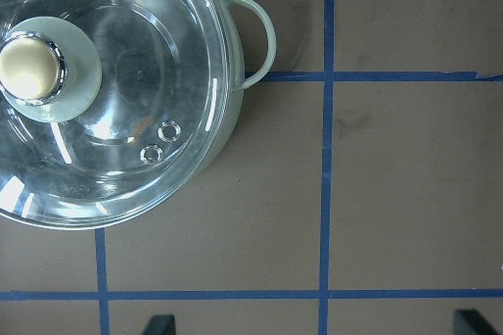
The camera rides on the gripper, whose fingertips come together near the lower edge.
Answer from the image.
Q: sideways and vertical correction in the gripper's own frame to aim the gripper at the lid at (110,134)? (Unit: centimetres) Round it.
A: left 15, up 5
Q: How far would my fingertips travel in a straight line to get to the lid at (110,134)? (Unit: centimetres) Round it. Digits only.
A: 26
